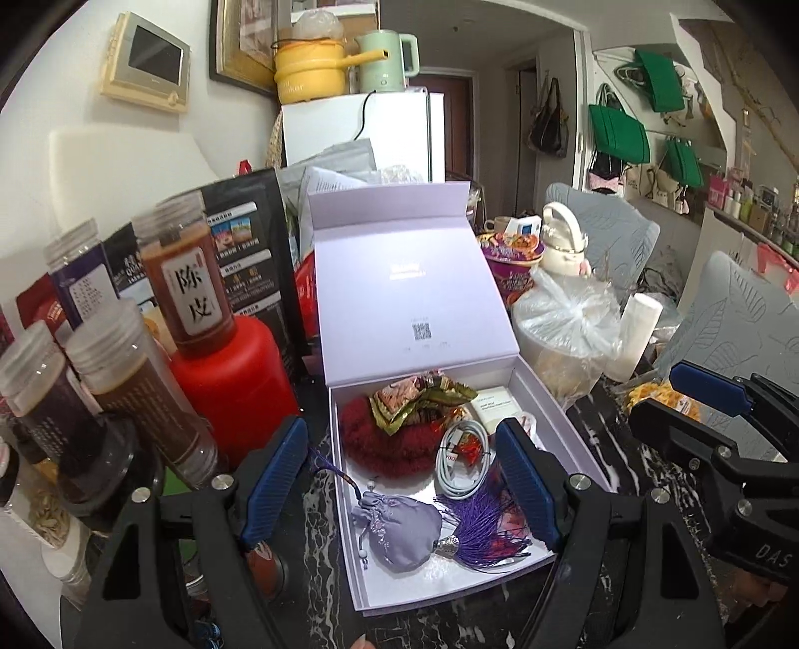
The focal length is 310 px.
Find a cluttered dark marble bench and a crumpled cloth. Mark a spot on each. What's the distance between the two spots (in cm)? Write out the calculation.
Cluttered dark marble bench: pixel (614, 450), depth ≈ 28.3 cm
Crumpled cloth: pixel (415, 400), depth ≈ 27.5 cm
Offset in the image plane ≈ 25.7 cm
Depth offset = 28.3 − 27.5 = 0.8 cm
Total distance = √(offset in the image plane² + depth offset²) = √(25.7² + 0.8²) = 25.7 cm
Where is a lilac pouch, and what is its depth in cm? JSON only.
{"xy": [400, 529], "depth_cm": 21.1}
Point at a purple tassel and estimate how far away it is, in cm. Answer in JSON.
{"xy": [480, 529], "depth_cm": 22.0}
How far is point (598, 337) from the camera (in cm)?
30.6
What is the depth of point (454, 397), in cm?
26.8
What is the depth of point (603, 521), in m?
0.053
